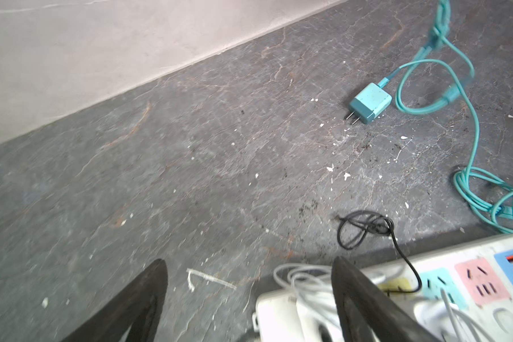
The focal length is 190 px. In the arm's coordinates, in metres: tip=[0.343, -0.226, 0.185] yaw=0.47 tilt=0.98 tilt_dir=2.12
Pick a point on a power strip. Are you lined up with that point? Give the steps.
Power strip: at (461, 268)
Spot straight below the gripper: (265, 274)
Gap right in the picture ≈ 0.206 m
Gap up in the picture ≈ 0.002 m
Picture right, in the arm's axes = (cos(yaw), sin(yaw)) = (cos(0.47), sin(0.47)) = (0.892, 0.453)
Picture up, in the arm's axes = (-sin(yaw), cos(yaw)) = (-0.453, 0.892)
Move = gap right · picture right + gap up · picture up = 0.206 · (0.892, 0.453) + 0.002 · (-0.453, 0.892) = (0.183, 0.095) m
New position = tip + move = (0.343, -0.226) + (0.183, 0.095) = (0.526, -0.131) m
Distance to move = √(0.183² + 0.095²) = 0.206 m
Lined up (within 0.02 m)? 0.206 ≥ 0.02, so no
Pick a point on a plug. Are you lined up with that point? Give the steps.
Plug: at (372, 100)
Spot straight below the gripper: (265, 274)
Gap right in the picture ≈ 0.181 m
Gap up in the picture ≈ 0.221 m
Picture right, in the arm's axes = (cos(yaw), sin(yaw)) = (cos(0.47), sin(0.47)) = (0.892, 0.453)
Picture up, in the arm's axes = (-sin(yaw), cos(yaw)) = (-0.453, 0.892)
Move = gap right · picture right + gap up · picture up = 0.181 · (0.892, 0.453) + 0.221 · (-0.453, 0.892) = (0.061, 0.279) m
New position = tip + move = (0.343, -0.226) + (0.061, 0.279) = (0.404, 0.053) m
Distance to move = √(0.061² + 0.279²) = 0.286 m
Lined up (within 0.02 m)? 0.286 ≥ 0.02, so no
